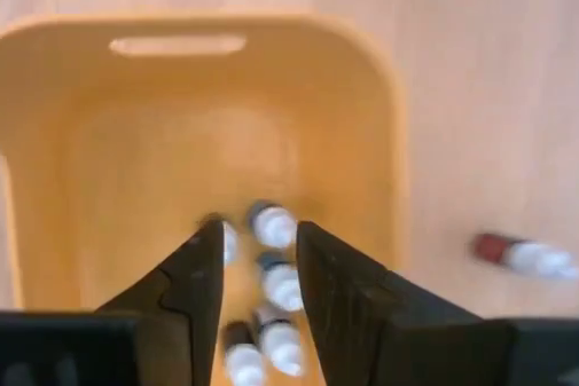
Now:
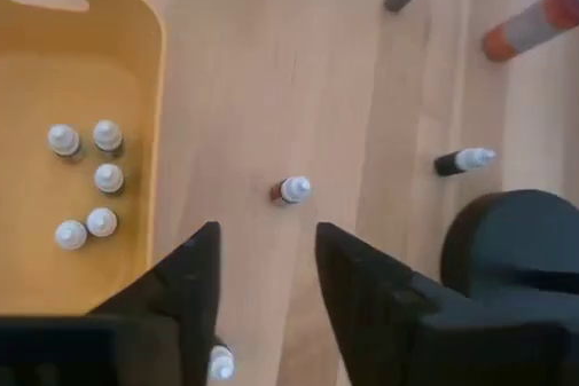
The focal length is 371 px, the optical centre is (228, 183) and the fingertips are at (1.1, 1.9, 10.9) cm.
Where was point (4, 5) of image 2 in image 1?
[109, 62]
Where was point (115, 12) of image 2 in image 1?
[291, 49]
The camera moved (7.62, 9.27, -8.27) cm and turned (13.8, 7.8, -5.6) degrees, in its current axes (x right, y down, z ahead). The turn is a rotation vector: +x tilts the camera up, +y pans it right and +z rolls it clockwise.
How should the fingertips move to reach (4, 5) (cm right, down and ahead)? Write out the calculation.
Match in image 1: (109, 62)
Lens distortion: small
With the camera's turn undone = (109, 62) rotated by (-13.8, -7.8, 5.6) degrees = (67, 138)
Parallax in y = 138 - 5 = 133 px
Pixels from centre = 138 - 183 = -45 px
Depth = (focal length * move down - pixels from centre * move ahead) / parallax = (371 * 9.27 - (-45) * (-8.27)) / 133 = (3439.17 - 372.15) / 133 = 3067.02 / 133 = 23.1 cm
Right of the camera ~ -14.2 cm
Down from the camera ~ -11.3 cm
From the fingertips = (right, down, depth) - fingertips = (-14.2, -11.3, 23.1) - (1.1, 1.9, 10.9) = (-15.3, -13.2, 12.2) cm
Between the fingers? no
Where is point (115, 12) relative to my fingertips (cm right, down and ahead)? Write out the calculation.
Match in image 1: (291, 49)
Lens distortion: small
With the camera's turn undone = (291, 49) rotated by (-13.8, -7.8, 5.6) degrees = (245, 149)
Parallax in y = 149 - 12 = 137 px
Pixels from centre = 149 - 183 = -34 px
Depth = (focal length * move down - pixels from centre * move ahead) / parallax = (371 * 9.27 - (-34) * (-8.27)) / 137 = (3439.17 - 281.18) / 137 = 3157.99 / 137 = 23.1 cm
Right of the camera ~ -7.1 cm
Down from the camera ~ -10.8 cm
From the fingertips = (right, down, depth) - fingertips = (-7.1, -10.8, 23.1) - (1.1, 1.9, 10.9) = (-8.2, -12.7, 12.2) cm
Between the fingers? no
